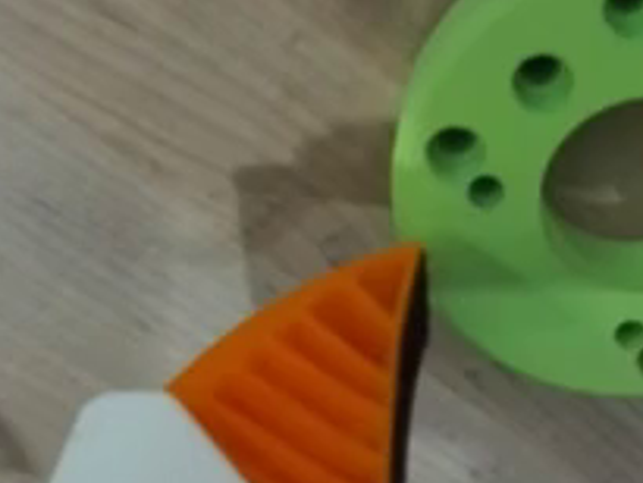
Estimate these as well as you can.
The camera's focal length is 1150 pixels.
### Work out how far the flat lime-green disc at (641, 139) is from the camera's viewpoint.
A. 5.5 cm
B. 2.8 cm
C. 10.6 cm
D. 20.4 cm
D

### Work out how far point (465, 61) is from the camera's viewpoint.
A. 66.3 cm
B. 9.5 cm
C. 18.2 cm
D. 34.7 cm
C

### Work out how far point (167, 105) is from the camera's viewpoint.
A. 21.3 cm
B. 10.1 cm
A

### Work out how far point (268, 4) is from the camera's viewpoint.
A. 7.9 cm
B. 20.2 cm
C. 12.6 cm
B

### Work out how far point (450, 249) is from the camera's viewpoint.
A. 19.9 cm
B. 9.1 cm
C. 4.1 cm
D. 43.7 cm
A

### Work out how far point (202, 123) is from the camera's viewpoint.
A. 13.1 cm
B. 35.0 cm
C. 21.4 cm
C

